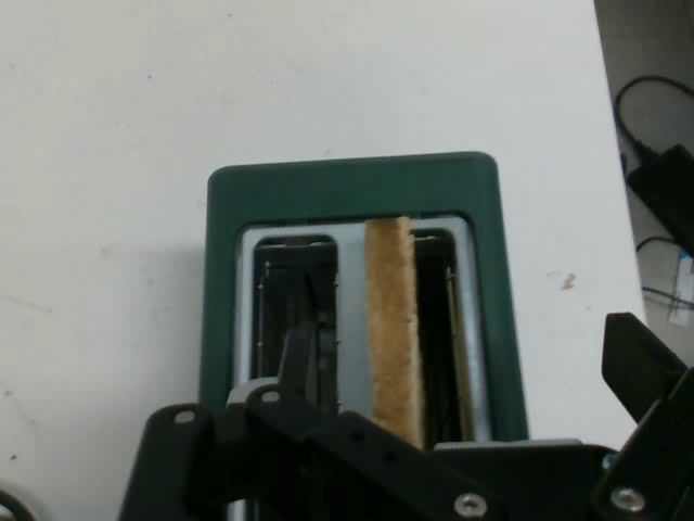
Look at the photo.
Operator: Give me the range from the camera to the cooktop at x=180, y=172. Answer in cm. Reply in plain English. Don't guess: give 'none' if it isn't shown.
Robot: none
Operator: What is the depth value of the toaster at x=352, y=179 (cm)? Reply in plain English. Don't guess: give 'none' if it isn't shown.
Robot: That's 28.6 cm.
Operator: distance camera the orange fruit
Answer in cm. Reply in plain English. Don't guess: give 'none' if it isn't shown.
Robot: none
